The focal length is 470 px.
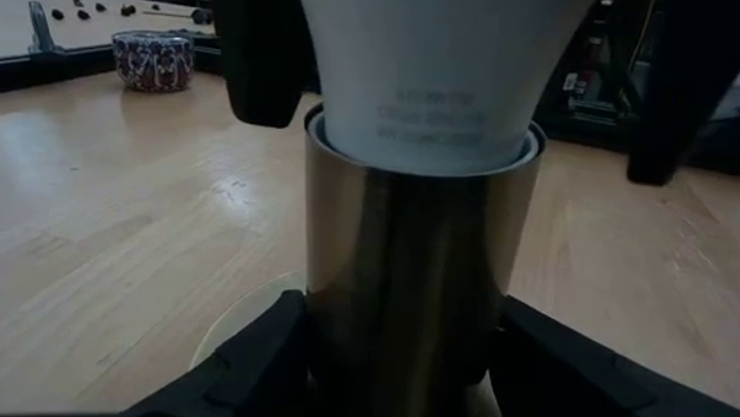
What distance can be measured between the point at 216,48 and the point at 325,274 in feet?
1.496

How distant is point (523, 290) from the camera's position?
0.188 m

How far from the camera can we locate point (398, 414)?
3.74 inches

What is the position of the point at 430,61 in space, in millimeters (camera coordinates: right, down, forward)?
(8, -19, 63)

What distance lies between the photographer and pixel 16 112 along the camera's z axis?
11.63 inches

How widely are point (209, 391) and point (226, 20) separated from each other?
61 millimetres

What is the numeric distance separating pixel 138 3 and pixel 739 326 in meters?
0.952

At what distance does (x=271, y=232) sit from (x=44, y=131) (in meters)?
0.177

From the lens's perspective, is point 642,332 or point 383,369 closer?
point 383,369

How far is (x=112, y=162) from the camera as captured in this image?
249 mm

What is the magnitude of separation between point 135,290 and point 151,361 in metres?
0.036

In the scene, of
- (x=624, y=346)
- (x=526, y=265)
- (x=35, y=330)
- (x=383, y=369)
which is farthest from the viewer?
(x=526, y=265)

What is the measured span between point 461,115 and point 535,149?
0.059 feet

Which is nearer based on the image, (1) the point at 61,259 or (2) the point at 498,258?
(2) the point at 498,258

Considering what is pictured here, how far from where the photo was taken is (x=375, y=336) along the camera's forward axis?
0.281ft

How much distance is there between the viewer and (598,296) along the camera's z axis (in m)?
0.191

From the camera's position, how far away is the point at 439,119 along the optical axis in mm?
67

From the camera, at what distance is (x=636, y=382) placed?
0.215 feet

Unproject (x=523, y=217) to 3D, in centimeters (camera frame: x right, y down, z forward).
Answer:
(2.6, 0.2, 8.2)

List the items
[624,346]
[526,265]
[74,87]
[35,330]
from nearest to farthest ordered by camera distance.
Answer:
[35,330]
[624,346]
[526,265]
[74,87]

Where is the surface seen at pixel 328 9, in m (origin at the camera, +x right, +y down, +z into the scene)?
(-0.006, -0.027, 0.065)

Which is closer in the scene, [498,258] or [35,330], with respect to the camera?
[498,258]

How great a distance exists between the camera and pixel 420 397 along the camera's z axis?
9.2 centimetres
